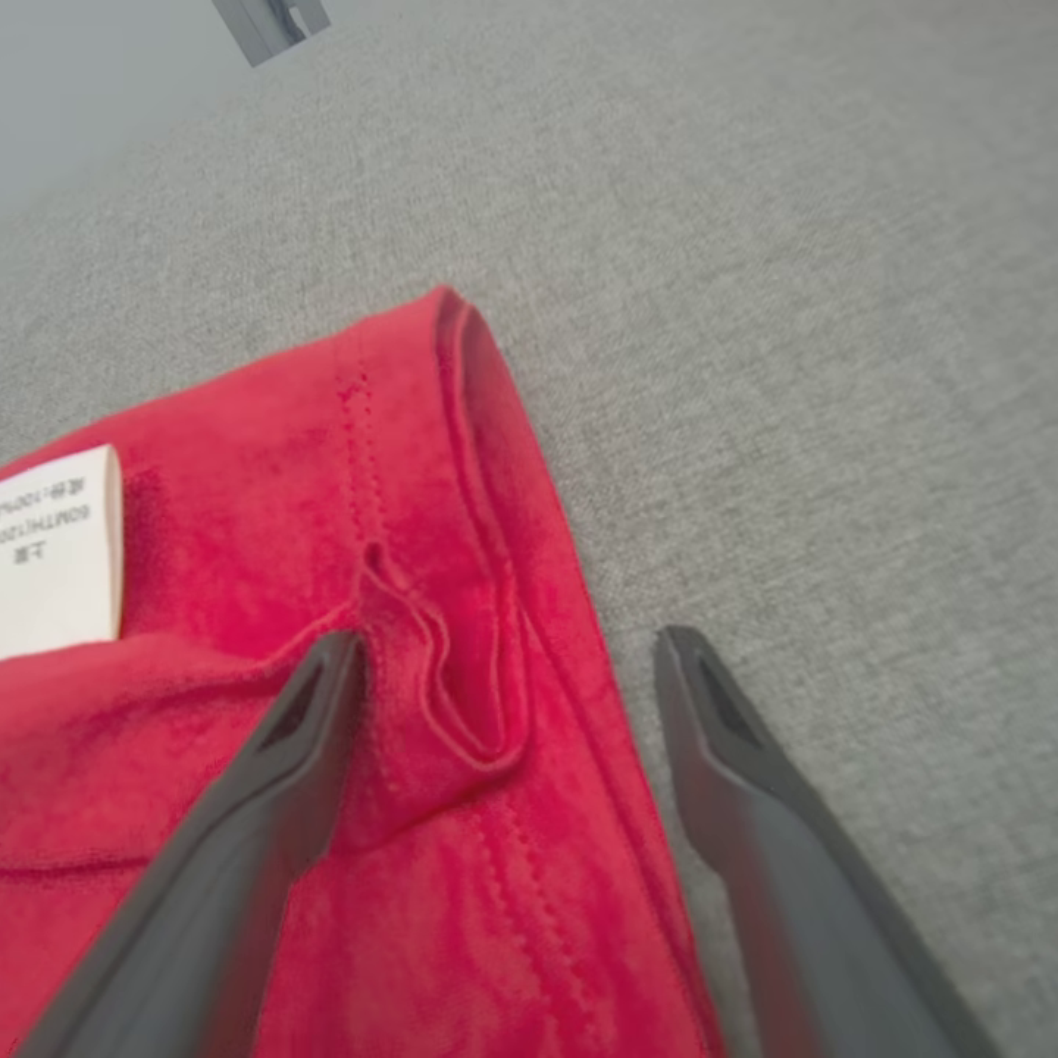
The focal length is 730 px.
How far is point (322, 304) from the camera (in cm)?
15.1
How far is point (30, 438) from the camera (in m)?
0.168
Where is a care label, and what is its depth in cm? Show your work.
Pixel: (38, 582)
Edges: (34, 468), (34, 651)
Span in pixels = 651 − 468 = 183 px
Physical span ≈ 2.9 cm
Distance from the camera = focal length × physical span / span in pixels = 730 × 2.9 / 183 = 11.6 cm
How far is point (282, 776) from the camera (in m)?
0.078
